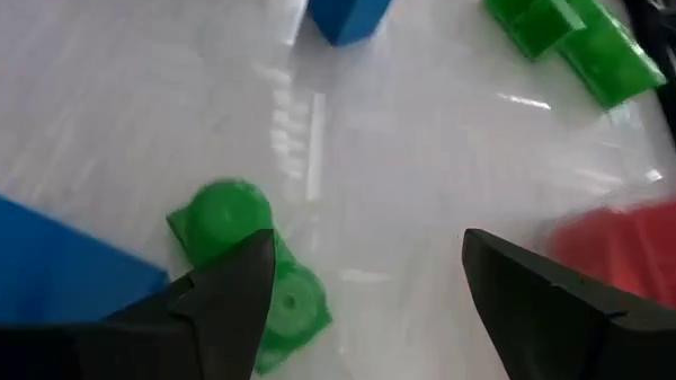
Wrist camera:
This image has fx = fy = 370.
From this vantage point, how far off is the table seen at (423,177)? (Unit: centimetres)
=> Roughly 19cm from the viewpoint.
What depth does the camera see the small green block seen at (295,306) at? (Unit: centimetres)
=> 11cm from the camera.
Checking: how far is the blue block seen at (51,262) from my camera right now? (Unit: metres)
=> 0.10m, roughly.
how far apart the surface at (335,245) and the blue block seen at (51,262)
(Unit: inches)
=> That's roughly 4in.
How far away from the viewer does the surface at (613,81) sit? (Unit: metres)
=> Approximately 0.26m.
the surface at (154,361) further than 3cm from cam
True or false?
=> true
